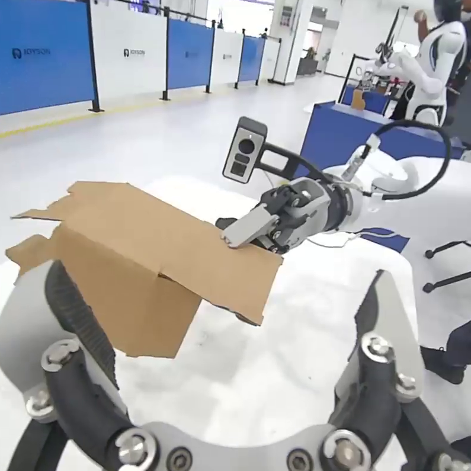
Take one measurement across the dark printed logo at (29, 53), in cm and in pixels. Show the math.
Physical size ≈ 31.4 cm
Endpoints: (12, 53), (50, 53)
Apparent size = 50 − 12 = 38 px
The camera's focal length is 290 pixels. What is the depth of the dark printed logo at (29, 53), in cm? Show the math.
Depth = focal length × physical size ÷ apparent size = 290 × 31.4 ÷ 38 = 239.6 cm
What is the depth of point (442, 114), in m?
1.845
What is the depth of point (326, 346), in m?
0.389
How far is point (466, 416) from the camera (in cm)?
104.2
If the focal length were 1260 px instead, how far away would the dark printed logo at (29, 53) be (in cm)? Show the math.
Depth = focal length × physical size ÷ apparent size = 1260 × 31.4 ÷ 38 = 1041.2 cm
